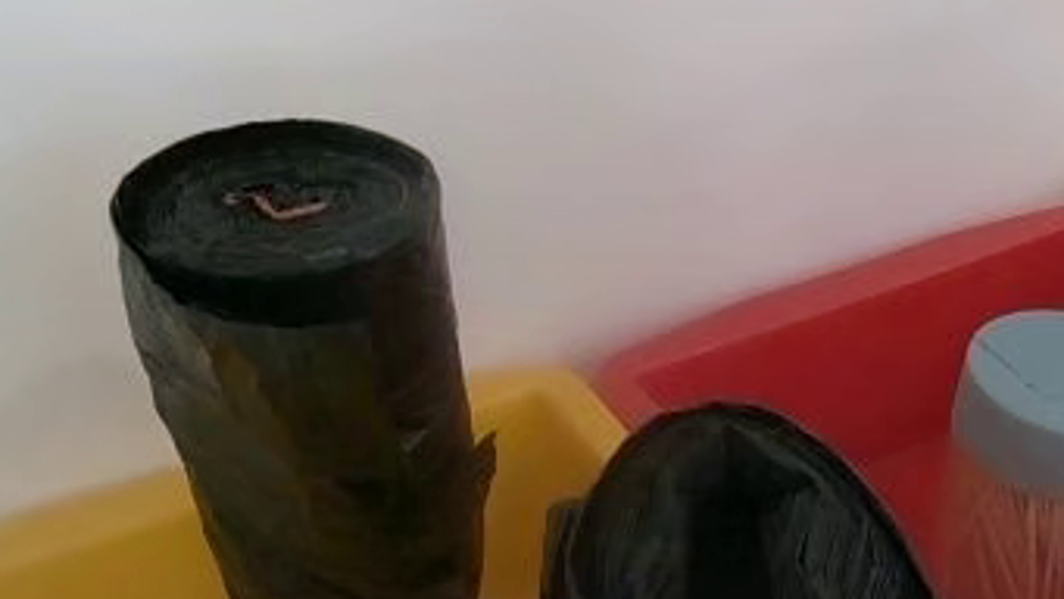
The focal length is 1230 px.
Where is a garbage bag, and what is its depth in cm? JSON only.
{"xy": [285, 263], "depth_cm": 16.9}
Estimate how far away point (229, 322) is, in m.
0.167
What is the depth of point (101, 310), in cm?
25.0
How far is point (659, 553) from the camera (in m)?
0.144
